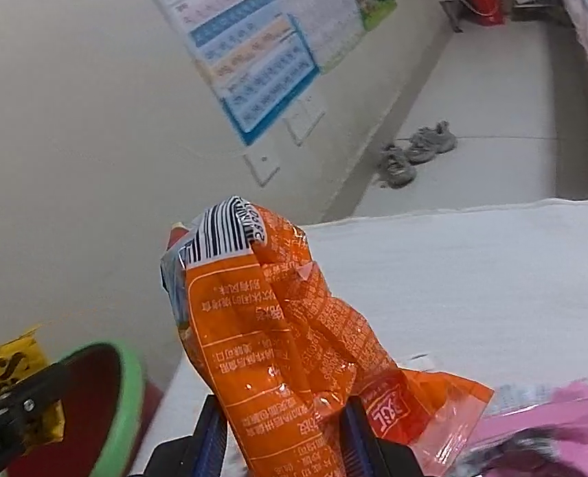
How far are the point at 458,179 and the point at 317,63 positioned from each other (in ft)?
1.72

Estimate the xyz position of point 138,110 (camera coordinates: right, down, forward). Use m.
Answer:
(-0.272, -0.236, 0.696)

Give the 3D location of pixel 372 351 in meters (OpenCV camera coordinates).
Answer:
(0.025, 0.035, 0.127)

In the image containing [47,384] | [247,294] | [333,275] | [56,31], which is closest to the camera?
[247,294]

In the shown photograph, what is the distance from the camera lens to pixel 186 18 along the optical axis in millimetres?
764

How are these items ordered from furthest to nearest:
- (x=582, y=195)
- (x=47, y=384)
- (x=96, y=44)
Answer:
(x=582, y=195)
(x=96, y=44)
(x=47, y=384)

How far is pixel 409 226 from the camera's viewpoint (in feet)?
1.37

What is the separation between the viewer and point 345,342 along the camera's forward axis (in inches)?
4.64

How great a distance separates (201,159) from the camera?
818mm

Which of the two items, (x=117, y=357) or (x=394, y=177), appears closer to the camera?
(x=117, y=357)

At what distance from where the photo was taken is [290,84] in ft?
3.40

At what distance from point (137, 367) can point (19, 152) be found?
39.1 centimetres

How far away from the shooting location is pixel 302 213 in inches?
42.71

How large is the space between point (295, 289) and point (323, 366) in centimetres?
2.2

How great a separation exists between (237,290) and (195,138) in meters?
0.75

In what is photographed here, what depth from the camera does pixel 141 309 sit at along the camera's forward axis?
0.71 metres

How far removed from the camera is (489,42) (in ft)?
6.22

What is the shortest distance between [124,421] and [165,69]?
0.64m

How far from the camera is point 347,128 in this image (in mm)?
1259

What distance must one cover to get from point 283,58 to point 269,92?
11.8 cm

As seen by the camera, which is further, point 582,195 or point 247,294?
point 582,195

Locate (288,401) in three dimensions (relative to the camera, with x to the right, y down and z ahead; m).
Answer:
(-0.001, 0.039, 0.097)
